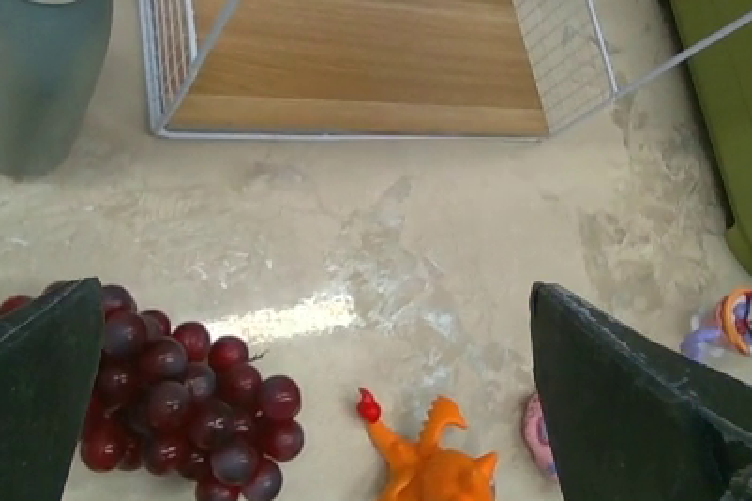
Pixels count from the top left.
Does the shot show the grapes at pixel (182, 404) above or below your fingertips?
The grapes at pixel (182, 404) appears below the fingertips in the shot.
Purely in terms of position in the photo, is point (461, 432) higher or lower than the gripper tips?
In the photo, point (461, 432) appears lower than the gripper tips.
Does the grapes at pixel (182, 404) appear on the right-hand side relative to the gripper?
nope
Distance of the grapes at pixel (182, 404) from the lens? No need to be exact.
Somewhere near 31 centimetres.
